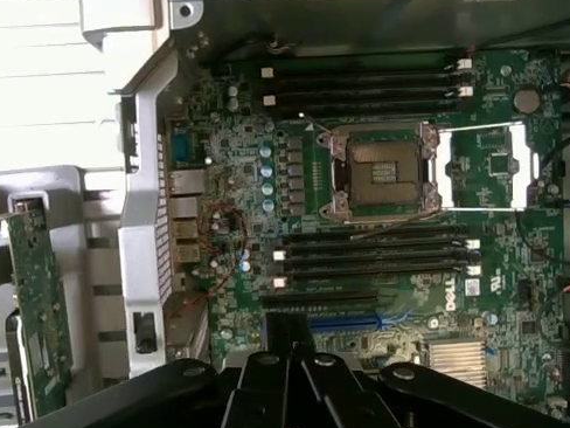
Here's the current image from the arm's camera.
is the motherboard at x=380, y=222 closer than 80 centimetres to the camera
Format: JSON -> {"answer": true}
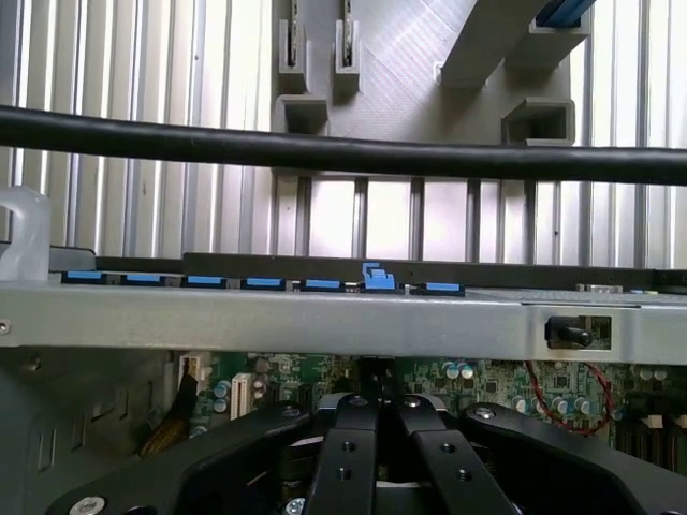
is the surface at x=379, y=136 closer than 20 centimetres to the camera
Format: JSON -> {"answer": false}
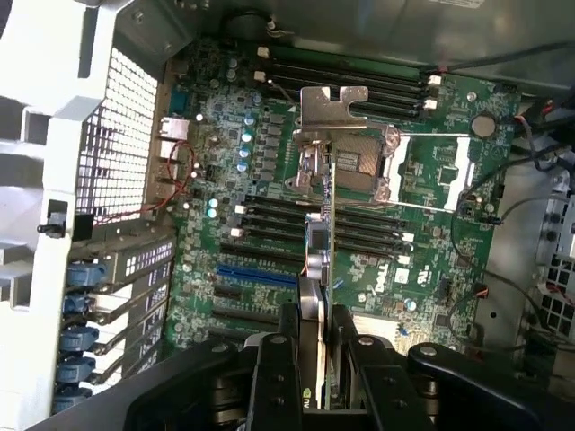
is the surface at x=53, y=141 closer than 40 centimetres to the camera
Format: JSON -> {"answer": true}
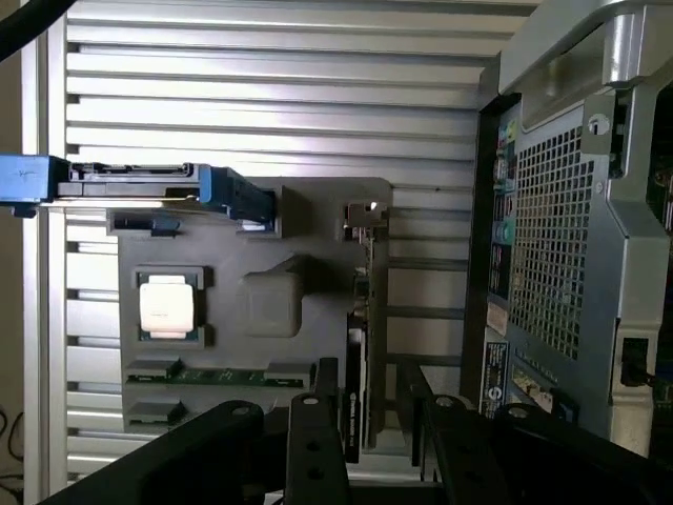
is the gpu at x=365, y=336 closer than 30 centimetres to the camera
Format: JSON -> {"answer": true}
